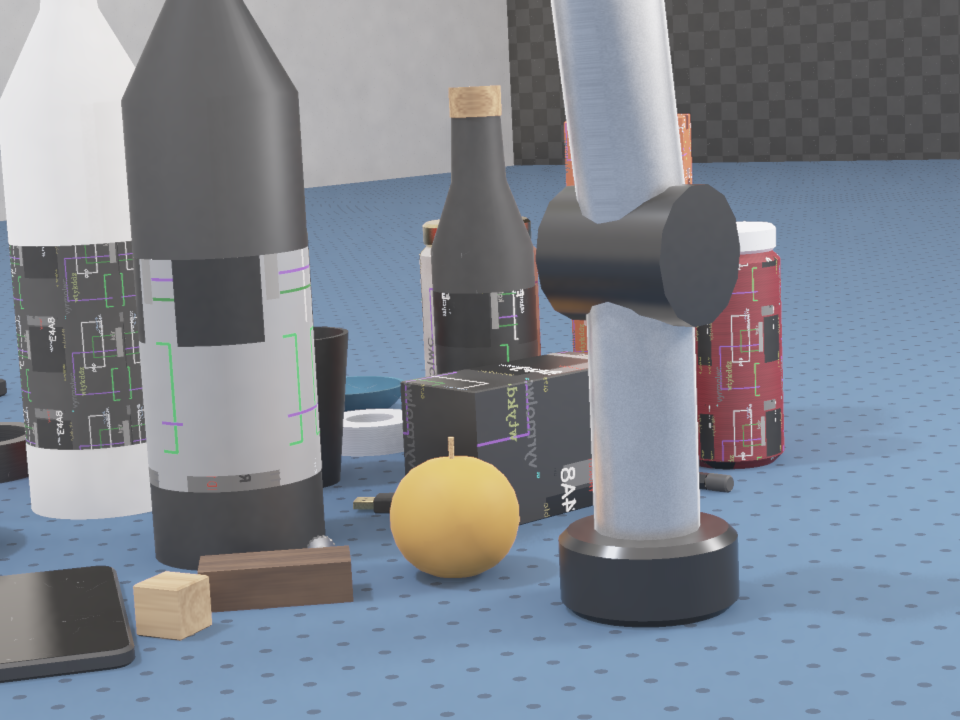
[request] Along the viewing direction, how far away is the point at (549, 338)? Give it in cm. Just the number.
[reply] 165.3
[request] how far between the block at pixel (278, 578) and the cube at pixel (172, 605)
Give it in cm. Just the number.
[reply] 6.0
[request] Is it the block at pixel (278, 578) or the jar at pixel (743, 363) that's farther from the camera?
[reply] jar
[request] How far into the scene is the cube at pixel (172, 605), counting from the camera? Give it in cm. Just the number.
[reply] 78.1
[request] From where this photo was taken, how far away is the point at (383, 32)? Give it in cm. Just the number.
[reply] 468.5
